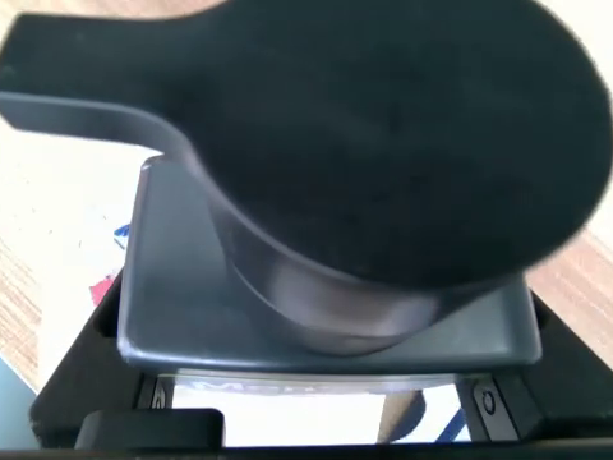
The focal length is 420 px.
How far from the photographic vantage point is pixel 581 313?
465mm

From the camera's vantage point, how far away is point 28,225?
1.083 feet

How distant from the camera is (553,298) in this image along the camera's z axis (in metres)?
0.46

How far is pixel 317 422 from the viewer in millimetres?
321

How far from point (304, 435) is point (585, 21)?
1.254 ft

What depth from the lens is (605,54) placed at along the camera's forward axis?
34.8 centimetres

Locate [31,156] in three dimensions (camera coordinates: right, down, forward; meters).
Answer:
(-0.242, -0.065, 0.345)

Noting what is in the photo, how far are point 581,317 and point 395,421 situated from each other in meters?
0.24

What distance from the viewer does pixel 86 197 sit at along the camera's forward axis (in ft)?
1.14

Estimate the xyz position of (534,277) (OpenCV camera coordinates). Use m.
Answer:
(0.237, 0.050, 0.462)

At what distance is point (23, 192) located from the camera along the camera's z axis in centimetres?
33.6

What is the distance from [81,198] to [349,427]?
290mm

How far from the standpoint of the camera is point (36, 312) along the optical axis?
1.034 ft

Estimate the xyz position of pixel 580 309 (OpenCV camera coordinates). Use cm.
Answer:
(28.5, 8.4, 46.5)

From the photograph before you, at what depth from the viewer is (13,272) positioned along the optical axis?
31.7 centimetres
